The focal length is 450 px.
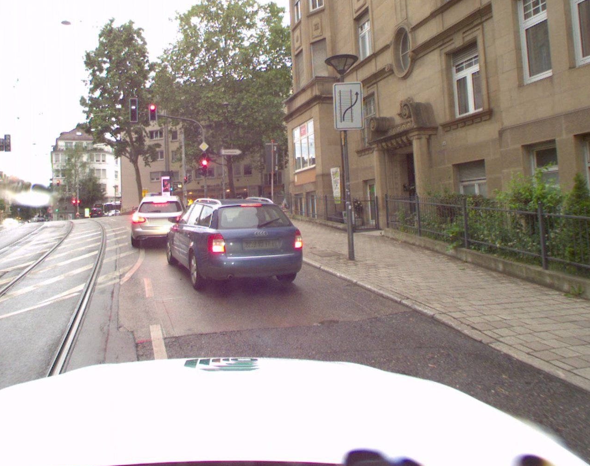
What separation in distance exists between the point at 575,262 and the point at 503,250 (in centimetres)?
196

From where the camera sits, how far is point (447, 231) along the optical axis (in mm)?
10071

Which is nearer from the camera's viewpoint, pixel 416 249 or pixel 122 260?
pixel 122 260

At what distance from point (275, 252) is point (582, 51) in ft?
22.5

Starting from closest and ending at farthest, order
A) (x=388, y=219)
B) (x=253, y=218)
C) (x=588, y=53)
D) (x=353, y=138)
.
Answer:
(x=253, y=218) < (x=588, y=53) < (x=388, y=219) < (x=353, y=138)

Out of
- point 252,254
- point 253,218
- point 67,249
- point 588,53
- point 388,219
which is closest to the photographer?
point 252,254

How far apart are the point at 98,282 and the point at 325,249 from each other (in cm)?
574

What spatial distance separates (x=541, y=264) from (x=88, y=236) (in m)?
14.1

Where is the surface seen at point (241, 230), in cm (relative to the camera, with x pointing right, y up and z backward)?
(-84, 4, -671)

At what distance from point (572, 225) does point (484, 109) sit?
6.04 m

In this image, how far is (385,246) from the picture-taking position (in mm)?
11516

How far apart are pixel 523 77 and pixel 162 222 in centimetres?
921

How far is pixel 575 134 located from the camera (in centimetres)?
909

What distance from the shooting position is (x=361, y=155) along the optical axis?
1838cm

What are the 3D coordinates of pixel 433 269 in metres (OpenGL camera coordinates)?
(2.33, -0.60, -8.64)

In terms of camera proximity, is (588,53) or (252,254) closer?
(252,254)

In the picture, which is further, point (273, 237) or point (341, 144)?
point (341, 144)

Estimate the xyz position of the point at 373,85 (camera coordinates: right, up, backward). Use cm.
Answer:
(279, 548, -1713)

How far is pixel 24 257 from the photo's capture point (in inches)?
416

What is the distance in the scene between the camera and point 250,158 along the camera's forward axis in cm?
5800

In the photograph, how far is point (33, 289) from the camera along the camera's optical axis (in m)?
6.91

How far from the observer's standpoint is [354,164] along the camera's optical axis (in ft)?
62.2

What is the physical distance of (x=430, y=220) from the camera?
12078mm
